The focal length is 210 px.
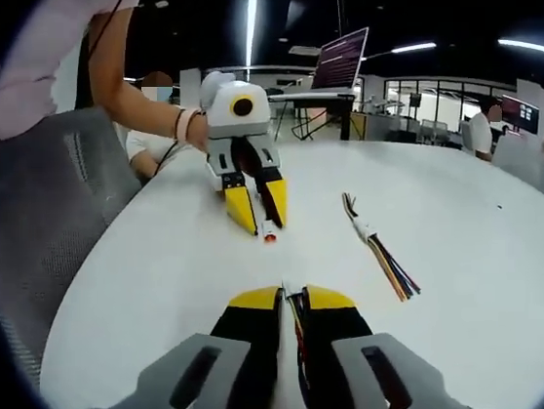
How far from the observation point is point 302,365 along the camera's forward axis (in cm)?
8.1

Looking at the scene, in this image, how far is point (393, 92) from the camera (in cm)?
474.6

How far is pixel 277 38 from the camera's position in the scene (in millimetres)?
3644

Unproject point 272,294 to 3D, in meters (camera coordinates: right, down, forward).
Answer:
(0.000, 0.047, 0.100)

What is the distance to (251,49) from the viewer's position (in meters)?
4.14

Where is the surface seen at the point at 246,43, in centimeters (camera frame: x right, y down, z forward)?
(-71.7, -388.7, 386.2)

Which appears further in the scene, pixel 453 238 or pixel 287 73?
pixel 287 73

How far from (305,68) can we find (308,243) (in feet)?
21.04

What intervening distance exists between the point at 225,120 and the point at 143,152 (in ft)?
2.33

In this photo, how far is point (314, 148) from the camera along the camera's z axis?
0.51m

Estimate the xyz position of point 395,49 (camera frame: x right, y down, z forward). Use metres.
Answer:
(2.678, -3.472, 2.988)

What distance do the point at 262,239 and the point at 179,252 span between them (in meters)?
0.07

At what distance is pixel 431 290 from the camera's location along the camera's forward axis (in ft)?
0.35

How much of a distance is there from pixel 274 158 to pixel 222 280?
15.0 cm

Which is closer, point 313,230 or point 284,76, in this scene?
point 313,230

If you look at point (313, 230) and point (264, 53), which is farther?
point (264, 53)

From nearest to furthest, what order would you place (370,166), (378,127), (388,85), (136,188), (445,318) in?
(445,318)
(136,188)
(370,166)
(378,127)
(388,85)

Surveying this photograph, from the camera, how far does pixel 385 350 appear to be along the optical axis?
0.146 ft

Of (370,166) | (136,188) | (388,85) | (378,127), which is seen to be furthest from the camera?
(388,85)

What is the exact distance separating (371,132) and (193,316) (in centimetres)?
522.2

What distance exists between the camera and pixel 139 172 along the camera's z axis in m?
0.73

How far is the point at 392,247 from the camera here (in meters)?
0.16

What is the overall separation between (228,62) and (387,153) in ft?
20.18
